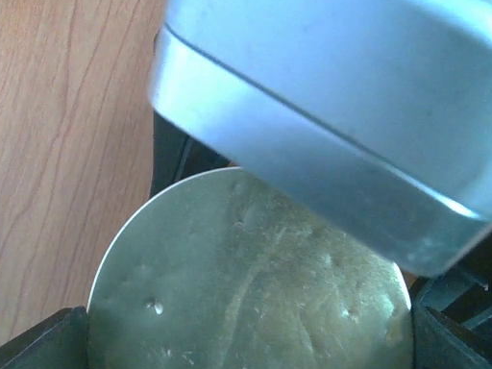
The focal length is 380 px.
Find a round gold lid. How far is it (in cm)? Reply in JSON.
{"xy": [248, 320], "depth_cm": 9.3}
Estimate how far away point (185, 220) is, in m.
0.098
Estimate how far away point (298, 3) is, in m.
0.032
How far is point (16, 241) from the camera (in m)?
0.170
